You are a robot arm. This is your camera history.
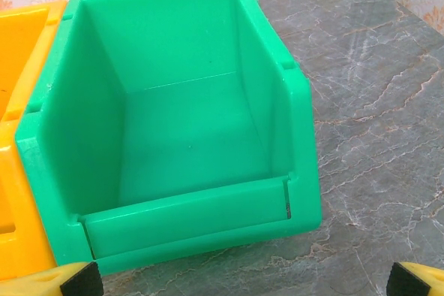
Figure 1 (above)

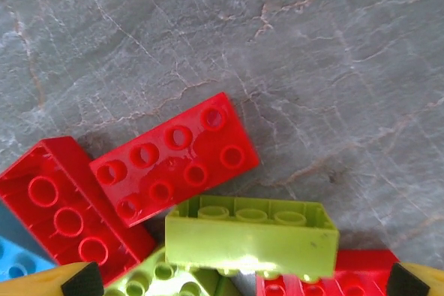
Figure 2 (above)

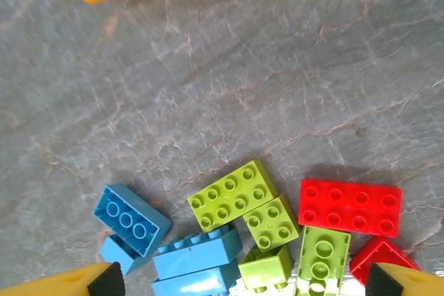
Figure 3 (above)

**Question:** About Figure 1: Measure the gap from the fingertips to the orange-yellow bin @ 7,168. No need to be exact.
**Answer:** approx. 10 centimetres

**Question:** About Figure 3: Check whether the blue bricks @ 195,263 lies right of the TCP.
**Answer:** nope

